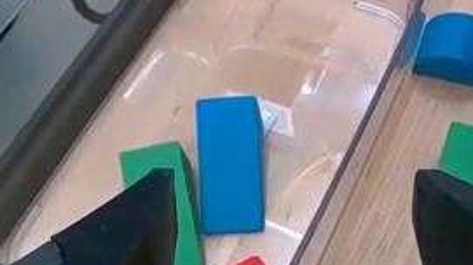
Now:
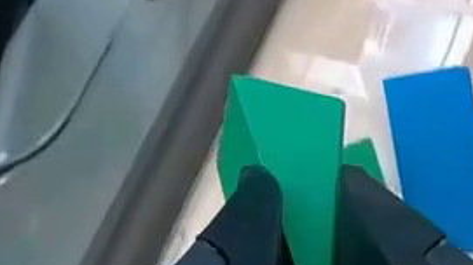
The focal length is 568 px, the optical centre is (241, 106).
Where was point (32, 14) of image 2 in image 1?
out of view
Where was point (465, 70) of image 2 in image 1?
[253, 98]
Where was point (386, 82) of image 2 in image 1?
[198, 102]
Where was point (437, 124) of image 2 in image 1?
[229, 134]
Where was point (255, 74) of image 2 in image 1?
[120, 88]
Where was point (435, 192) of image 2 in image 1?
[222, 184]
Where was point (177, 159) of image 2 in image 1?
[44, 145]
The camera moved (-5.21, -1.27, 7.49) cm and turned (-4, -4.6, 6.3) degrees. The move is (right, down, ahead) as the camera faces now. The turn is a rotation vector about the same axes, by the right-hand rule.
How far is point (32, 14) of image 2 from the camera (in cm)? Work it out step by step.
Same point in image 1: out of view, so can't triangulate
Depth by eye ≈ 151.8 cm
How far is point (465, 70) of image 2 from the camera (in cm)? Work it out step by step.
Same point in image 1: (253, 98)
Lens distortion: small
Without the rotation = (253, 98) rotated by (4, 4.6, -6.3) degrees = (296, 54)
Shift in x = 296 - 465 = -169 px
Pixels from centre = 296 - 241 = 55 px
Depth = (focal length × move right - pixels from centre × move ahead) / shift = (568 × (-5.21) - 55 × 7.49) / (-169) = (-2959.28 - 411.95) / (-169) = -3371.23 / (-169) = 19.9 cm
